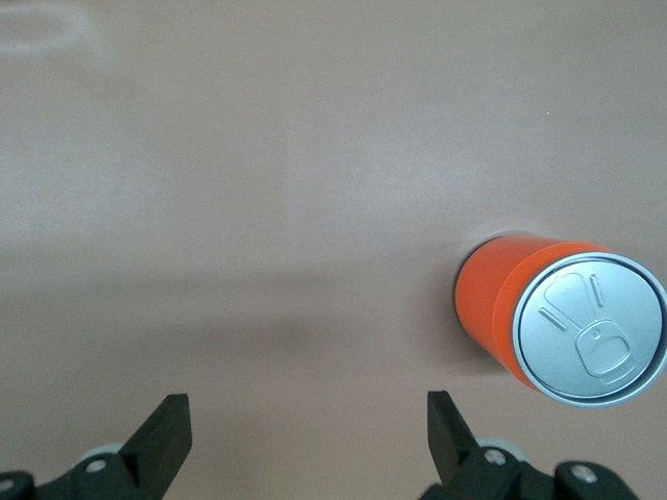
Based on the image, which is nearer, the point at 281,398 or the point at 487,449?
the point at 487,449

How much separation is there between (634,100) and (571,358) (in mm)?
414

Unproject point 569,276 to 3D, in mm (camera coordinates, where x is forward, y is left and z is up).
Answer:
(413, -241, -26)

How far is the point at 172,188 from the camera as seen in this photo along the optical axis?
0.62m

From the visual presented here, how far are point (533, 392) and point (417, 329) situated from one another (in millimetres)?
210

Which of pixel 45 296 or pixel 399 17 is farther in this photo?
pixel 45 296

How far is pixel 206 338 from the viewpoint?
64.4 cm

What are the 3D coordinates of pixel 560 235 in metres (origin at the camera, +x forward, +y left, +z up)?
(0.606, -0.339, 0.024)

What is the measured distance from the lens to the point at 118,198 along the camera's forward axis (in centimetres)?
62.7

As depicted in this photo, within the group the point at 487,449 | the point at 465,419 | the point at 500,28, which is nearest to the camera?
the point at 487,449

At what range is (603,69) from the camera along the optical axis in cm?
58.0

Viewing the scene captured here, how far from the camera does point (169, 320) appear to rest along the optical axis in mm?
643

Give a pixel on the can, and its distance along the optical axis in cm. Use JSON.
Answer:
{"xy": [558, 318], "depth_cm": 41.8}

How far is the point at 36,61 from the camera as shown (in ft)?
2.00

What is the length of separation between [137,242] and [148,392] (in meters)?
0.25

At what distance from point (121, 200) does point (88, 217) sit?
0.202 ft

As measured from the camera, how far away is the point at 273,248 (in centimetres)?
62.6

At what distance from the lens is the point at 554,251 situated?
17.20 inches
